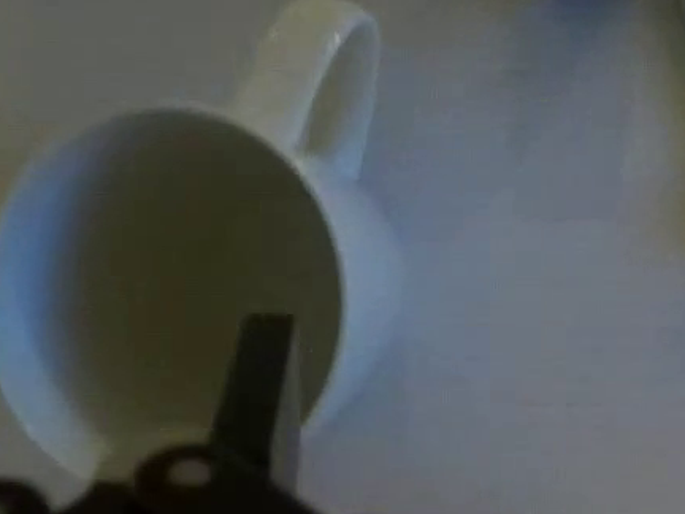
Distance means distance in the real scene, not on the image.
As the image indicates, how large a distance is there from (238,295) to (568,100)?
108 millimetres

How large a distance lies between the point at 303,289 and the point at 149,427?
0.050 metres

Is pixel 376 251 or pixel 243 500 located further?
pixel 376 251

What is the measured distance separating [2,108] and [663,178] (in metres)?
0.203

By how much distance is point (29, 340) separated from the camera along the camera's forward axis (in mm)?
268

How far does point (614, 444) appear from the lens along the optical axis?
323mm

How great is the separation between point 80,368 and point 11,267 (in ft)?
0.105

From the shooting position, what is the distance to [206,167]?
26.8cm

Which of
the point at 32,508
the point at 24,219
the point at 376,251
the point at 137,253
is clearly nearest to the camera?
the point at 32,508

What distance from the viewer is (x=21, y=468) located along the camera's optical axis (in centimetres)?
37.0

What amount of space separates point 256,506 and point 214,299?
0.187 metres

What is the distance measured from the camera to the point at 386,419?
33.9 cm

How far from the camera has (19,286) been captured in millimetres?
264

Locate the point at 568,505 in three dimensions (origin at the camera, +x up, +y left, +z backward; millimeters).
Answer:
(-69, -63, -327)

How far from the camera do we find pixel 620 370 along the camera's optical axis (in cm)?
32.2

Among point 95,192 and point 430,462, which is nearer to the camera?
point 95,192

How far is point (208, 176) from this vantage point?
271 millimetres

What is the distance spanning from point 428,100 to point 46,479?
0.166m

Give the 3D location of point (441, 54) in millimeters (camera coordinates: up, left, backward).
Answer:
(58, -29, -332)

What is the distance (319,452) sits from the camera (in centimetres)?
34.5

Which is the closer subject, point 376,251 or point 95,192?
point 95,192

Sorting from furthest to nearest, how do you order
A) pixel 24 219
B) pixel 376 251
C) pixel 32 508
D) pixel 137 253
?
pixel 376 251, pixel 137 253, pixel 24 219, pixel 32 508

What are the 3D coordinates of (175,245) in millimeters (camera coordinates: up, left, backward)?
(3, 40, -285)
